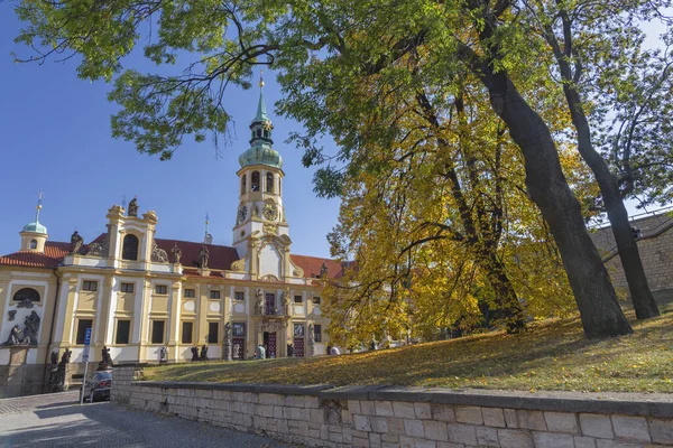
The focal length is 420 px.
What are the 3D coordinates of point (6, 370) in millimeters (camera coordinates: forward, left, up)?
(29734, 23241, -10299)

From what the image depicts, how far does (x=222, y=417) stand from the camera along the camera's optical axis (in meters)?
9.84

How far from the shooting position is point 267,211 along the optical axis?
47.8 meters

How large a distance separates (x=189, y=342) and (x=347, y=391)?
1381 inches

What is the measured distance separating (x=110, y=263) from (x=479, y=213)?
33596 millimetres

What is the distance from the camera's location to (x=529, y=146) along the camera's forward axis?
8820 mm

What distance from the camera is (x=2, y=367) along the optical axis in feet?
97.7

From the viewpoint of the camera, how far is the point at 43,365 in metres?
31.3

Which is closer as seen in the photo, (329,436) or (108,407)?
(329,436)

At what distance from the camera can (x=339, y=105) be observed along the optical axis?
8.38 m

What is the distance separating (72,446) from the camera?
8.61 metres

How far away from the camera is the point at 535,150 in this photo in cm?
873

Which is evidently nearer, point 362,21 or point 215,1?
point 362,21

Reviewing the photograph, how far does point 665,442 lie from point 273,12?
411 inches

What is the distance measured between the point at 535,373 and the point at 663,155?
1138 centimetres

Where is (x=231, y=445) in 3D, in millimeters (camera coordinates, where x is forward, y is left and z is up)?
(7852, 1948, -4116)

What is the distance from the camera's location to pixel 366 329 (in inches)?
472

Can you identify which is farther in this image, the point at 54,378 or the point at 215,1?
the point at 54,378

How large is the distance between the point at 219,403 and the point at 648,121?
14616 millimetres

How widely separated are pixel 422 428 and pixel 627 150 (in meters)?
11.1

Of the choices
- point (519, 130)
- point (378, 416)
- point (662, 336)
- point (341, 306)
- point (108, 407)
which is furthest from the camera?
point (108, 407)

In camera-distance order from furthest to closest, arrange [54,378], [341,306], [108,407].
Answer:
[54,378] > [108,407] > [341,306]

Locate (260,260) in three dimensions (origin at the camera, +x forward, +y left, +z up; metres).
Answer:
(44.50, 7.97, -3.84)
